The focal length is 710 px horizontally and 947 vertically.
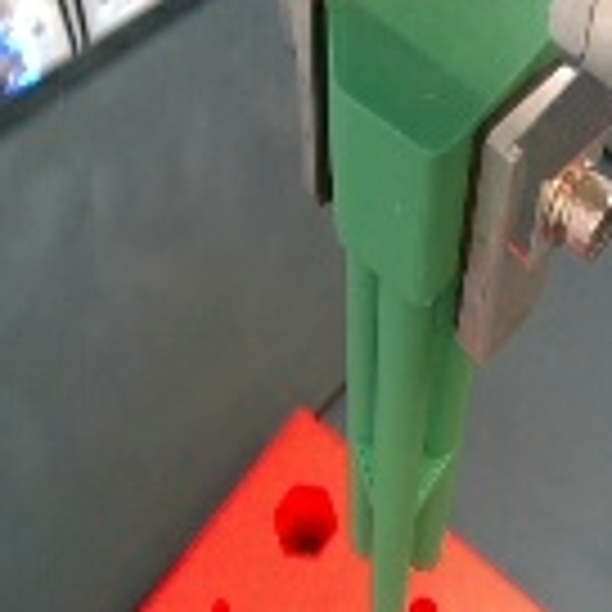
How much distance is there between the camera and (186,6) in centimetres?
45.3

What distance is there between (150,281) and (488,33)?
330 millimetres

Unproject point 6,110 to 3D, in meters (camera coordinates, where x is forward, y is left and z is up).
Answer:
(0.402, 0.161, 0.079)

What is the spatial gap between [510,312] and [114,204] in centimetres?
32.7

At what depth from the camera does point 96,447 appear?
0.414 metres

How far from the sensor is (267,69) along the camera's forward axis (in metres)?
0.475

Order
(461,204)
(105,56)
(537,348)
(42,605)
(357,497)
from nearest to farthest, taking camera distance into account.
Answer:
(461,204)
(357,497)
(42,605)
(105,56)
(537,348)

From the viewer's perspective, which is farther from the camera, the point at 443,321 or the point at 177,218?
the point at 177,218

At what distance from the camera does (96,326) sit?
1.370 ft

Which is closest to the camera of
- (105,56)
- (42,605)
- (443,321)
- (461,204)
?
(461,204)

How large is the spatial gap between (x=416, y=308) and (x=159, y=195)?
320 millimetres

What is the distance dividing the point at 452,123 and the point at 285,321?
0.358 metres

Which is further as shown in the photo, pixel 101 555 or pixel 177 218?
pixel 177 218

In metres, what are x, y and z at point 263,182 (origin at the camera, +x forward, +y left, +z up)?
(0.470, 0.027, 0.060)

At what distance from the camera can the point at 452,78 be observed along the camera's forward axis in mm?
123

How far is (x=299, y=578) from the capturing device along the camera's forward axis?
1.221ft

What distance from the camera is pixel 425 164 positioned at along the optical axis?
116 mm

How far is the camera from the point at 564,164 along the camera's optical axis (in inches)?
4.56

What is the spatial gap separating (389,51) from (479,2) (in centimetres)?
2.1

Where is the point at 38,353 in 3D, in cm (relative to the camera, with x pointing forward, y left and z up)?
(40.3, 14.7, -2.0)

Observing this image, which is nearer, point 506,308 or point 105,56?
point 506,308

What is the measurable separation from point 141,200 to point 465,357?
0.996 ft

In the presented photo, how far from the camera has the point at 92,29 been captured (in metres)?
0.585
